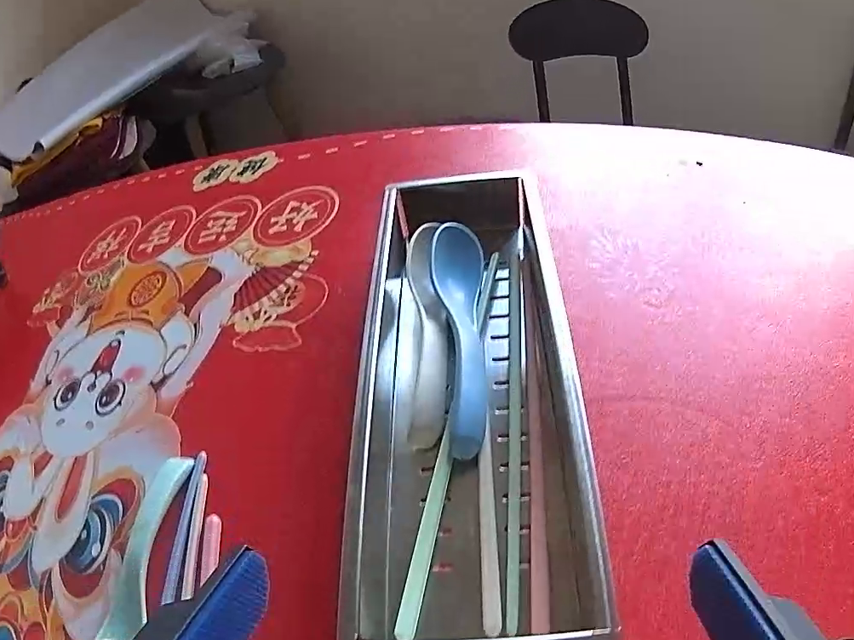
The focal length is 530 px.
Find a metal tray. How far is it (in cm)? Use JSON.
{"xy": [585, 477], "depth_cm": 19.6}
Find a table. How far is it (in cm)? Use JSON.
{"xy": [776, 383], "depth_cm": 26.0}
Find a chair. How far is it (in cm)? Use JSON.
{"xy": [580, 42], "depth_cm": 73.3}
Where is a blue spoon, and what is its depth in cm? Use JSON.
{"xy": [461, 306], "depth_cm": 28.5}
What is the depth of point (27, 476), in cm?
26.4
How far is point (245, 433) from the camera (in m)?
0.271
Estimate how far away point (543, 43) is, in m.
0.732
